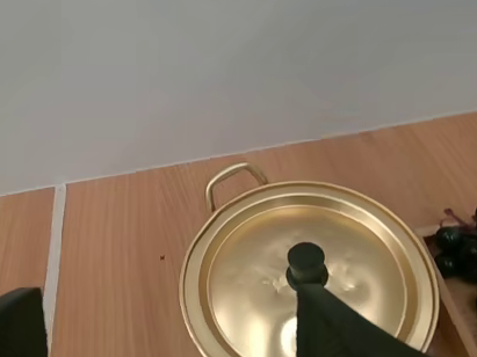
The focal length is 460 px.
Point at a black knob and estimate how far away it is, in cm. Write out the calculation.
Pixel: (306, 259)
Edge pixels: (289, 267), (324, 261)
Apparent span = sqrt((324 - 289)**2 + (267 - 261)**2) = 36 px
Actual span ~ 2.3 cm
Distance from the camera = focal length * actual span / apparent span = 460 * 2.3 / 36 = 29.4 cm
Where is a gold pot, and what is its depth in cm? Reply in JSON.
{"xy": [237, 298], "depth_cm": 30.8}
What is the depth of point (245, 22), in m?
0.377
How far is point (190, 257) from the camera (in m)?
0.328
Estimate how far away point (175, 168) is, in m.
0.493
